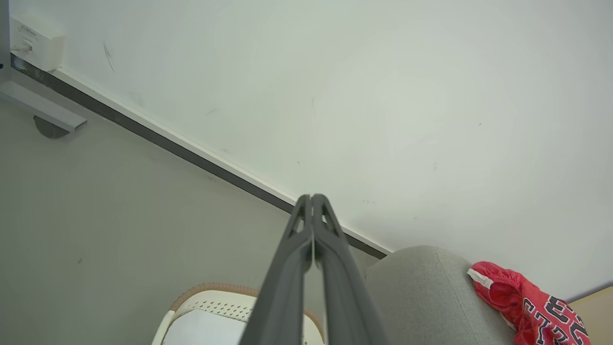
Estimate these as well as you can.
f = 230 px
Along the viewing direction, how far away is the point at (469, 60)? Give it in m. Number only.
0.531
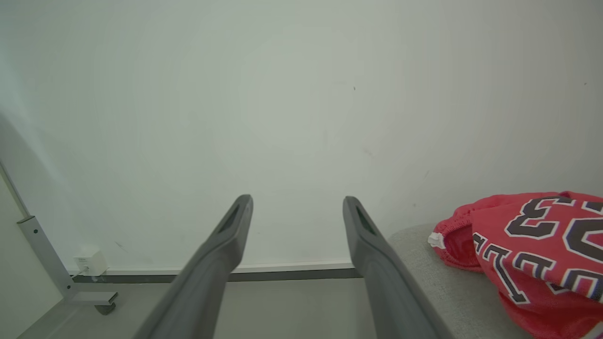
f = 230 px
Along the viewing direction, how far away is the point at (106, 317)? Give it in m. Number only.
0.748
